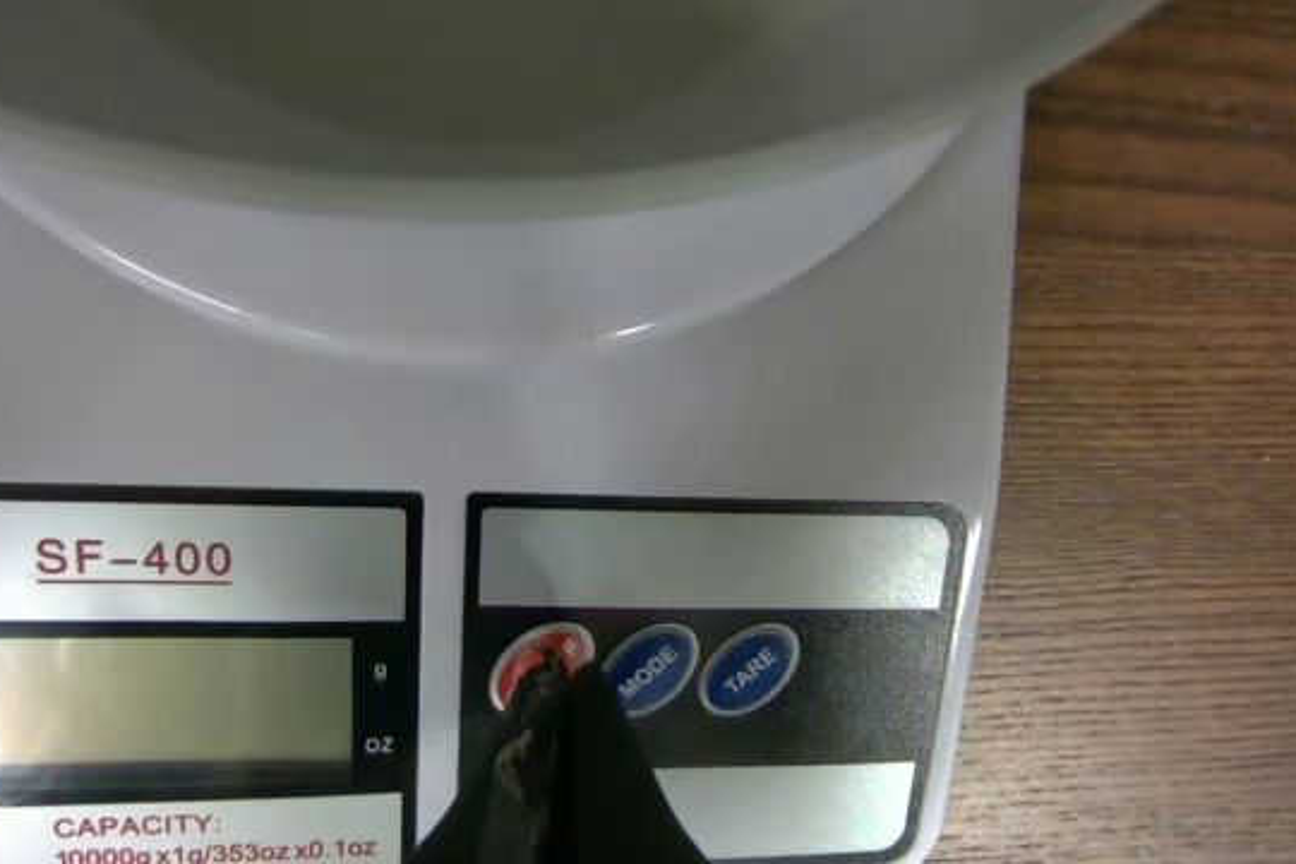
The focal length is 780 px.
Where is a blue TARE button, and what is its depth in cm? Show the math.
Location: (752, 668)
Edges: (709, 709), (789, 630)
Span in the image = √((789 - 709)² + (709 - 630)²) = 112 px
Physical span ≈ 1.6 cm
Distance from the camera = focal length · physical span / span in the image = 780 · 1.6 / 112 = 11.1 cm
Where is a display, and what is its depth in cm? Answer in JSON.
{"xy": [37, 704], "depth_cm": 9.6}
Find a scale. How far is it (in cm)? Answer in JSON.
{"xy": [219, 531], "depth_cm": 9.5}
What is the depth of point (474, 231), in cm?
8.9
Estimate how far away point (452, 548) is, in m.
0.099
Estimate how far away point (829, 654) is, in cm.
10.9
